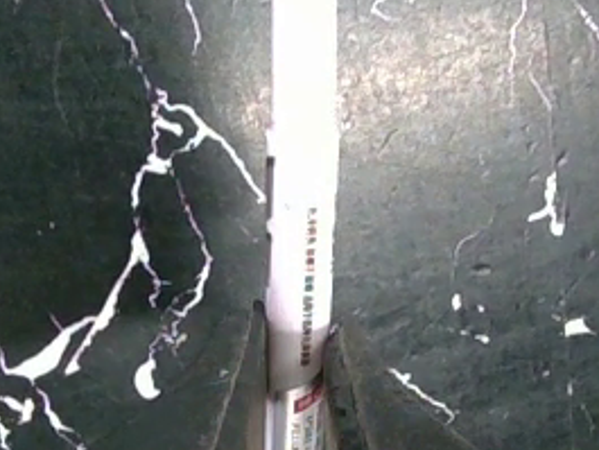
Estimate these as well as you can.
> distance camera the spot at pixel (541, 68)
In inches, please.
About 7.7 inches
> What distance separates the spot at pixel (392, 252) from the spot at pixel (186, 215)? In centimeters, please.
About 4.8 centimeters
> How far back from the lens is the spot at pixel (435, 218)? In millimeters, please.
About 202 millimeters
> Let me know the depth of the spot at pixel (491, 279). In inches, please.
About 8.3 inches
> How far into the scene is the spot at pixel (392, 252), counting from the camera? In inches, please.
About 8.0 inches
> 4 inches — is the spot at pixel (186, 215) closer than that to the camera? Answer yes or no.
No
